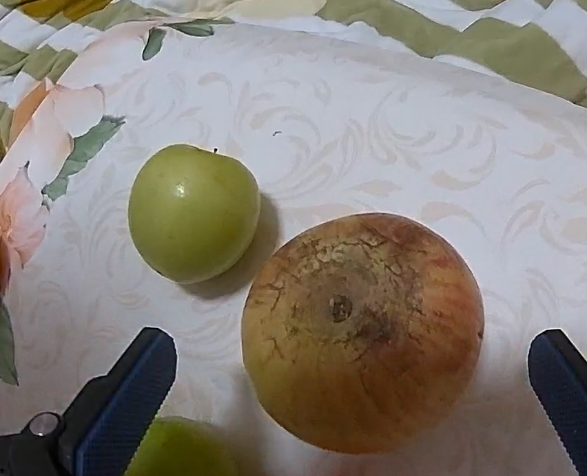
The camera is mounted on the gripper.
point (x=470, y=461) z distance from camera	12.8 cm
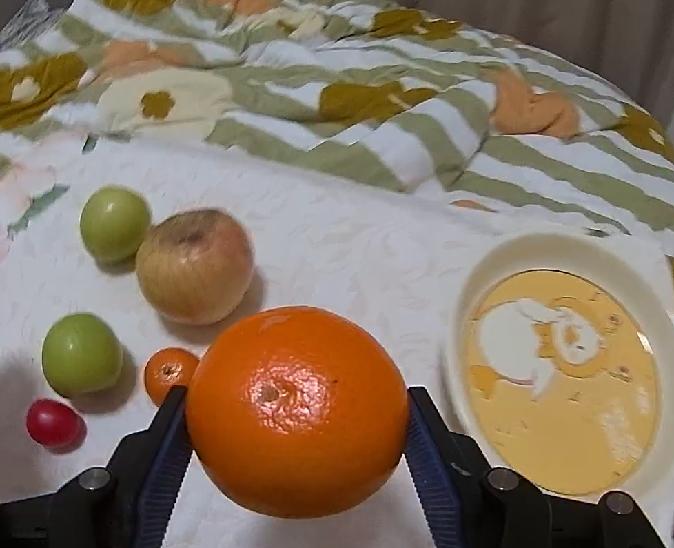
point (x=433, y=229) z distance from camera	31.8 cm
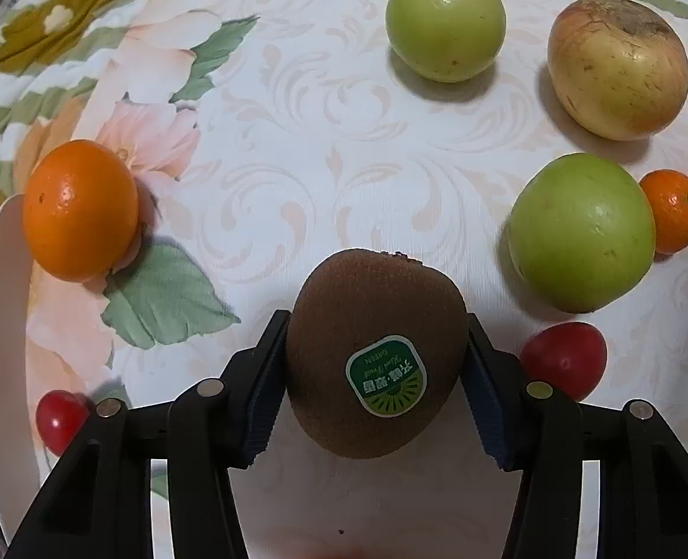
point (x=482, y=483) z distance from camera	11.4 cm
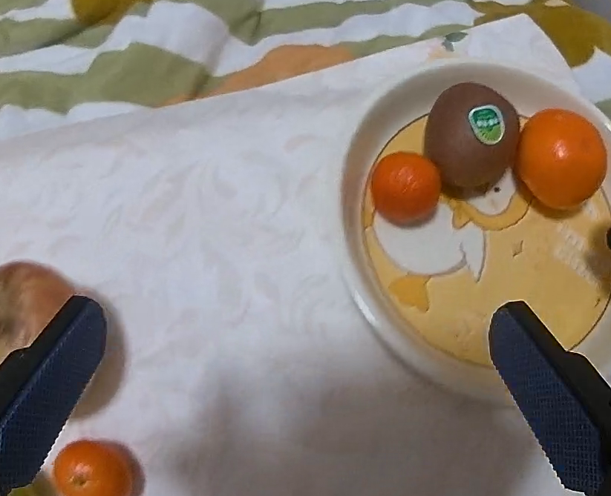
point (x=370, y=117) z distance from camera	23.4 cm
